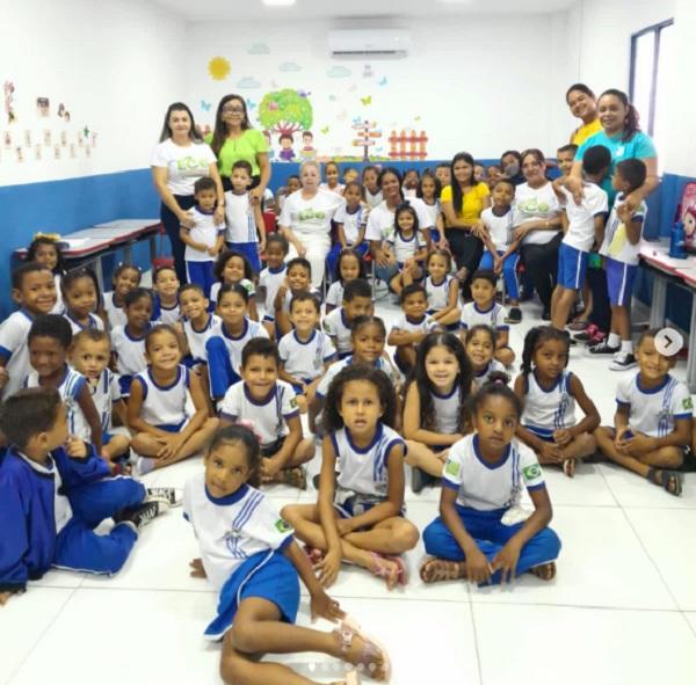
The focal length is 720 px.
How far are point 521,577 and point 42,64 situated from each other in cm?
463

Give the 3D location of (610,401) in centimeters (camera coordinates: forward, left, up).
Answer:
(359, -130, -29)

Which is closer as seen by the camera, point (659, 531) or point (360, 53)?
point (659, 531)

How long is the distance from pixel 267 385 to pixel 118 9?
16.3 ft

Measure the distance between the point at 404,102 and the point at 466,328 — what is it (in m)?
5.13

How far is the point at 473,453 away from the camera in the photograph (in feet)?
7.02

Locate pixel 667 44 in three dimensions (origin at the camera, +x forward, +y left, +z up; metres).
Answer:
(5.53, -2.44, 2.27)

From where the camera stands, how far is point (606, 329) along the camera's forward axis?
474cm

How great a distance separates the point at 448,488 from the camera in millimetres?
2131

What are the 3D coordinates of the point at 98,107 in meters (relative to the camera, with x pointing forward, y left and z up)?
(5.93, 2.05, 1.93)

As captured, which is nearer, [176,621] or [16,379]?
[176,621]

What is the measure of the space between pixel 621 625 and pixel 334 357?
6.05 feet

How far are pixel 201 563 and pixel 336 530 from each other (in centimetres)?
41

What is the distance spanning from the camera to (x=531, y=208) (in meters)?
5.29

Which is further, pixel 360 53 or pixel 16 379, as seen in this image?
pixel 360 53

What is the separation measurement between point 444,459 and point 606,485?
2.05ft

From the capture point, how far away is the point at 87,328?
3082mm

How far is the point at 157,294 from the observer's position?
389cm

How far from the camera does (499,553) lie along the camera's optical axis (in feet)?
6.75

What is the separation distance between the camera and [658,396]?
274 centimetres

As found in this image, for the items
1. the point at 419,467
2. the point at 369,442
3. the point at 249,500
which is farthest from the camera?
the point at 419,467

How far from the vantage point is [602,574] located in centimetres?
213

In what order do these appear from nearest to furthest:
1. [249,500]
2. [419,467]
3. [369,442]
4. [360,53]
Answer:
[249,500] < [369,442] < [419,467] < [360,53]
